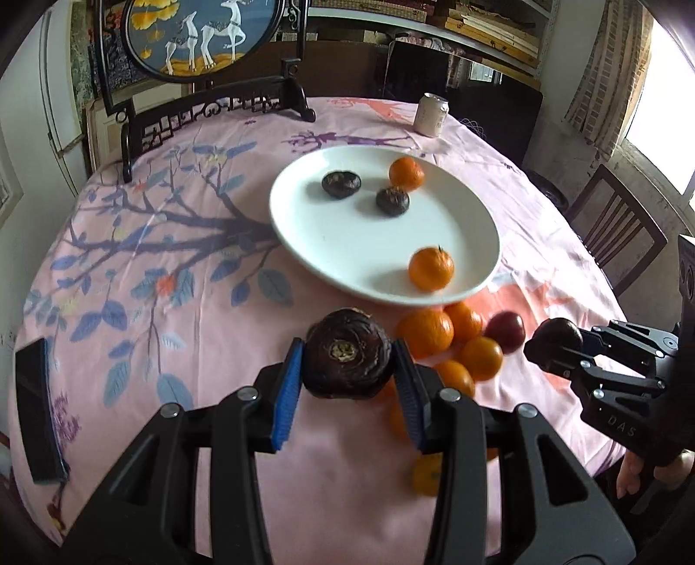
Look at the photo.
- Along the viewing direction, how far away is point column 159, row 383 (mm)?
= 158
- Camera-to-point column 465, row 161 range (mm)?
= 427
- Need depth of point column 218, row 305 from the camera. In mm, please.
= 210
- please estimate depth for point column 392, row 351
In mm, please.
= 112
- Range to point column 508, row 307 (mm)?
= 244
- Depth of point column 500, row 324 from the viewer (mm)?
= 195
